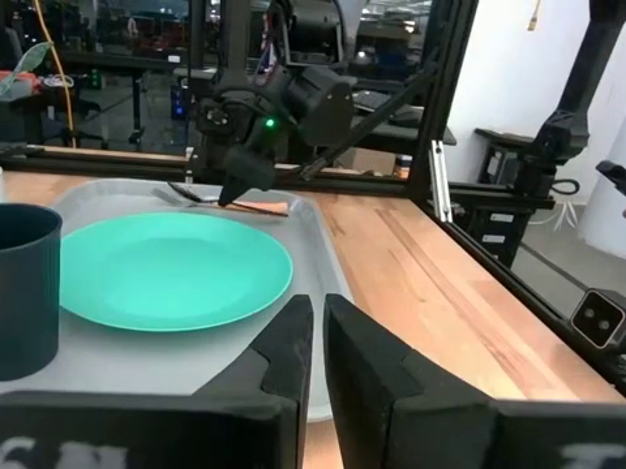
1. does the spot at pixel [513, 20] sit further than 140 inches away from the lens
no
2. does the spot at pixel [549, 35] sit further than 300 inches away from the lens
no
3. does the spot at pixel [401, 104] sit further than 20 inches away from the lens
yes
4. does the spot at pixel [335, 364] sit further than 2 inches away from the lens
yes
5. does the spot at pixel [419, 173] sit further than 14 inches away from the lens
yes
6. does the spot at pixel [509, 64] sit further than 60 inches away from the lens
yes
